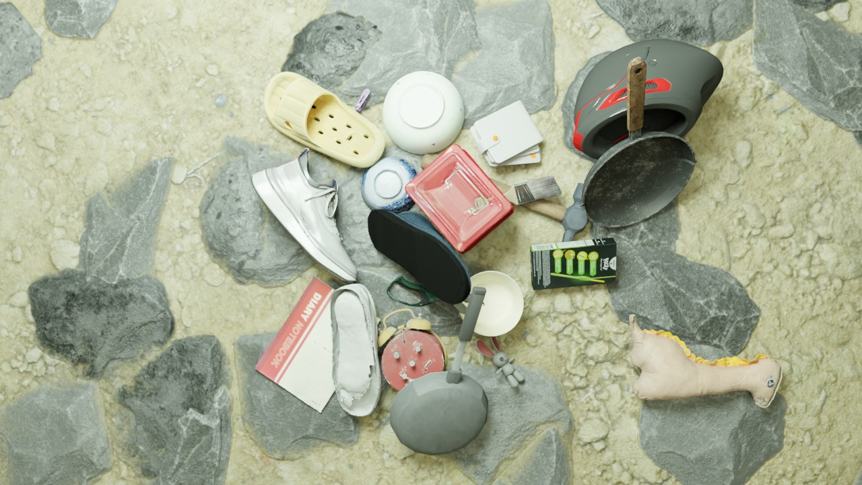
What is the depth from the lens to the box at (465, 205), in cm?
108.1
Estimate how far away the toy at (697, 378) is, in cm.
109.1
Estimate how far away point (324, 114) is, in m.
1.085
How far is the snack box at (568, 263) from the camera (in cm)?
110.9
